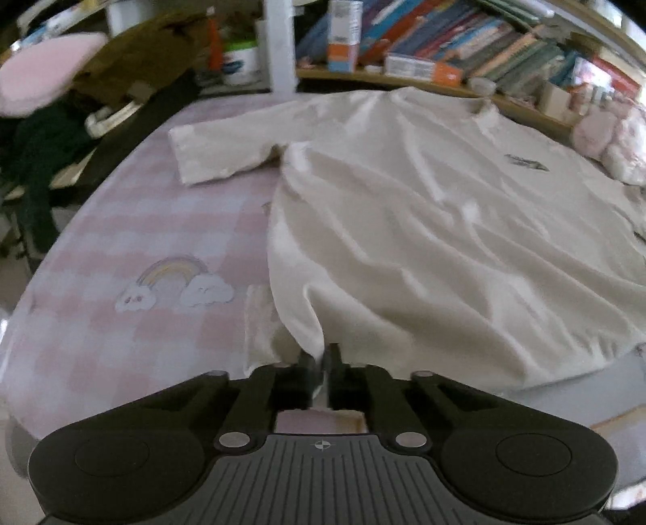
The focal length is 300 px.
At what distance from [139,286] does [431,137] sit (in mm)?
383

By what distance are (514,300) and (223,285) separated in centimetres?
20.4

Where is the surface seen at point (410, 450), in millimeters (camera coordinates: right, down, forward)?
(19, 37, 56)

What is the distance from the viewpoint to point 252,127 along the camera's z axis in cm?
36.2

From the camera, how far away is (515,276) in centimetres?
20.3

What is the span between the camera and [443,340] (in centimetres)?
16.2

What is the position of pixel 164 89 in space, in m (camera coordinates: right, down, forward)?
(-0.277, -0.329, 0.394)

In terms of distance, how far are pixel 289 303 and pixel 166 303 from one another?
10.2 cm

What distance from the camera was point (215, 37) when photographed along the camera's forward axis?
0.398 m

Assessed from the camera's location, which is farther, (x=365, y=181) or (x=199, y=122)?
(x=199, y=122)

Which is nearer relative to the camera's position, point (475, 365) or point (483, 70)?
point (475, 365)

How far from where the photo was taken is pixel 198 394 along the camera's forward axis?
77 millimetres

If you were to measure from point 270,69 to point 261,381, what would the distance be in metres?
0.538

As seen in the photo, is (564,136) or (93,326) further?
(564,136)

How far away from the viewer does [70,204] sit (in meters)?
0.313

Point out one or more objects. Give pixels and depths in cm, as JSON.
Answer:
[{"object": "pink checked table", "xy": [133, 226], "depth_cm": 25.2}]

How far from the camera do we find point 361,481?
0.048 m

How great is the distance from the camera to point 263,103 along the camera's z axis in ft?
1.441
